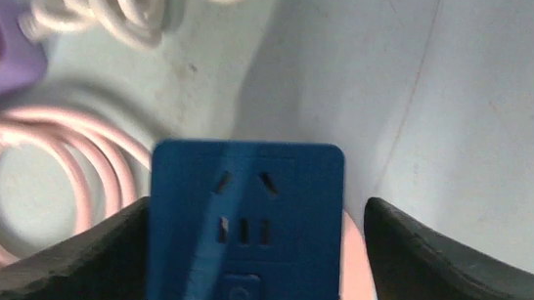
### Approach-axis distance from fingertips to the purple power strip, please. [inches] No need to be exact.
4

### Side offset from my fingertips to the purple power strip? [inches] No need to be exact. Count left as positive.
5

